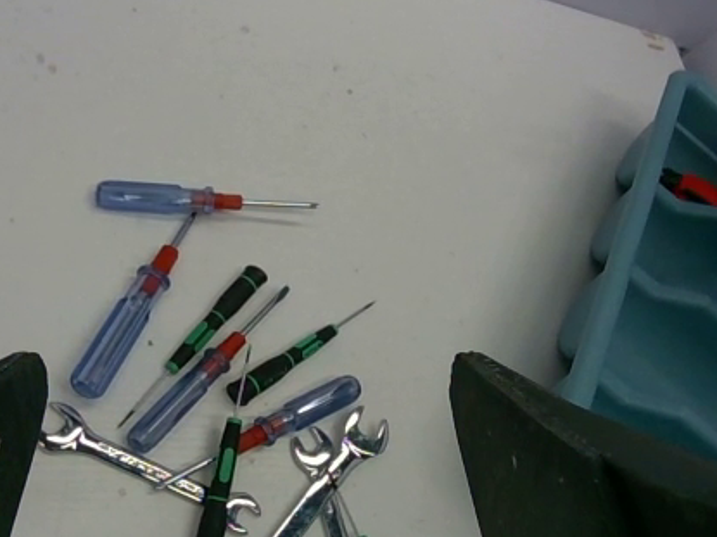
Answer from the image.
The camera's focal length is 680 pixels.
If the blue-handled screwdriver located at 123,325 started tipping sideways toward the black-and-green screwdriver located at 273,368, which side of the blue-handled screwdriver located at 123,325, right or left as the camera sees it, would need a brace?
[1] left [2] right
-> [2]
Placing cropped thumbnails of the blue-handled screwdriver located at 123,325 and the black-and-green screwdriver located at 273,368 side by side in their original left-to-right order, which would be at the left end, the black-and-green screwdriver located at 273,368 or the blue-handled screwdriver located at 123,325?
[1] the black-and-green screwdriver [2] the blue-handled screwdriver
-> [2]
